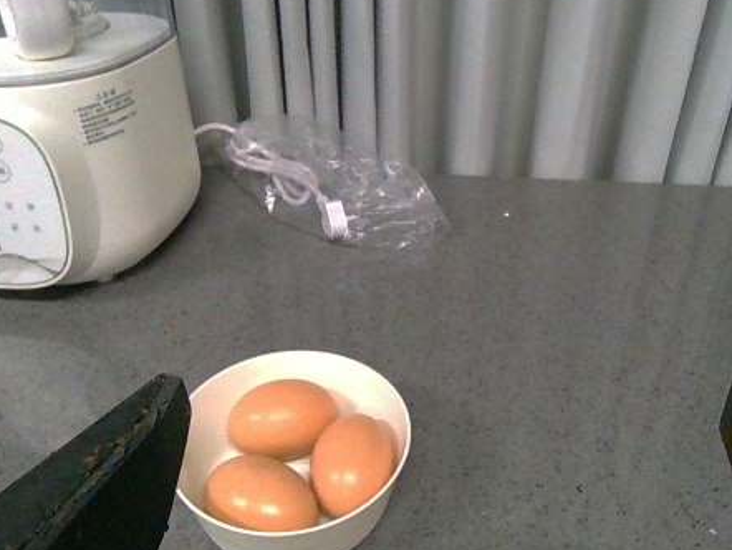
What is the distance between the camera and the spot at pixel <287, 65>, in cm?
roughly 66.0 centimetres
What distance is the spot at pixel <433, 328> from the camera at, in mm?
roughly 474 millimetres
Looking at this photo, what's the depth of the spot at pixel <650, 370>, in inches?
roughly 17.0 inches
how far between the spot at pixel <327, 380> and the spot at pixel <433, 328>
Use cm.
roughly 12.1 centimetres
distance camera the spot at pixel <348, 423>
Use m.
roughly 0.340 metres
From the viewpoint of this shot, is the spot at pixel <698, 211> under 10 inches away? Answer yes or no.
no
